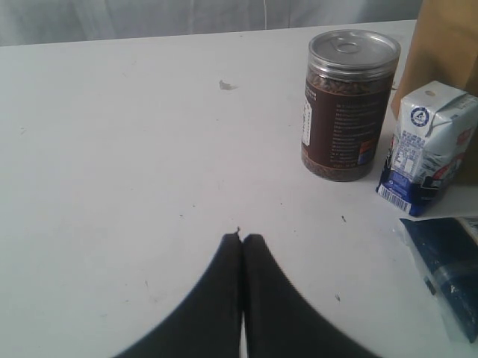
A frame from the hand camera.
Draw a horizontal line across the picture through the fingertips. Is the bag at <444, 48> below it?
No.
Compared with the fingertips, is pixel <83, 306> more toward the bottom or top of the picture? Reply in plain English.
Pixel <83, 306> is nearer the bottom of the picture than the fingertips.
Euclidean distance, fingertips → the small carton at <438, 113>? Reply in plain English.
Estimated at 20.5cm.
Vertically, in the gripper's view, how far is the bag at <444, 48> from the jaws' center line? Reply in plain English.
Should be 5.3cm up.
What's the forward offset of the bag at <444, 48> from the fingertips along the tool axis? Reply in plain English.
Approx. 21.0cm.
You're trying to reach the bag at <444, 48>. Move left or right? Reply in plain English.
It's right for the bag at <444, 48>.
